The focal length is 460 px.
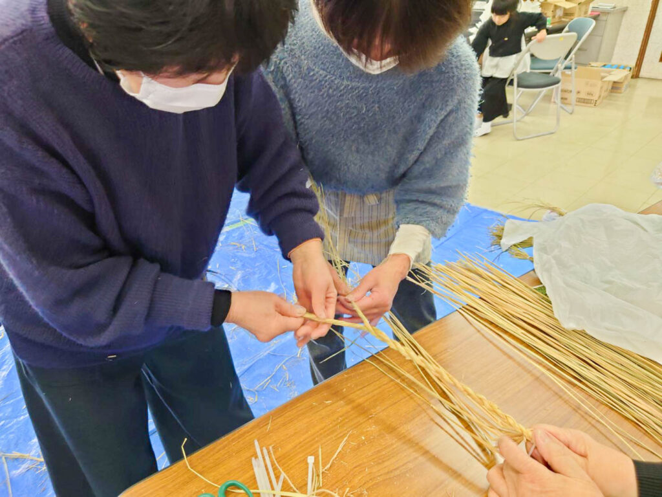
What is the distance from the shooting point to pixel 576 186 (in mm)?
3680

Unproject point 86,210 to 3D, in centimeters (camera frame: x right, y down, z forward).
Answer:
(-41, -6, 77)

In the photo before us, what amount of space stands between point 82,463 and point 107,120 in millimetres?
711

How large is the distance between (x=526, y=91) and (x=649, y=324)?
6.04 m

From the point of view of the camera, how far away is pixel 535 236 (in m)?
1.33

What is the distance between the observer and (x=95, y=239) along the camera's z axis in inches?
31.1

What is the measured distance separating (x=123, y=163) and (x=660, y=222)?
54.8 inches

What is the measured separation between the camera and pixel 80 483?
1075 millimetres

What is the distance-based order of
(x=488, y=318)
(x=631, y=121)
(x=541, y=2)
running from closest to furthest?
(x=488, y=318) → (x=631, y=121) → (x=541, y=2)

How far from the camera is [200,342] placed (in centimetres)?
114

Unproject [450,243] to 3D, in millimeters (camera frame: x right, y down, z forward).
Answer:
(731, -30, 2836)

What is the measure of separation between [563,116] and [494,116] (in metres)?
1.11

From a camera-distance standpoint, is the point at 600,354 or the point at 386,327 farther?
the point at 386,327

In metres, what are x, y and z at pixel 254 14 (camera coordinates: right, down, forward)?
(-0.09, -0.29, 0.57)

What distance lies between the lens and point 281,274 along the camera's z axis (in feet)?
8.47

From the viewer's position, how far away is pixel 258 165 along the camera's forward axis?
3.62 feet

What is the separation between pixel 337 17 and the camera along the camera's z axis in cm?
92

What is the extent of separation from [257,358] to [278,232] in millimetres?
1093

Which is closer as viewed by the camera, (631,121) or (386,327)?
(386,327)

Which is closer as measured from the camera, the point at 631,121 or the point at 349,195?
the point at 349,195

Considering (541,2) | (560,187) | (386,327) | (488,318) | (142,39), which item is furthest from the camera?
(541,2)

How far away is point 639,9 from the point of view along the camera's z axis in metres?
6.40

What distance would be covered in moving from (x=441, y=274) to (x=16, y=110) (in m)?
0.98
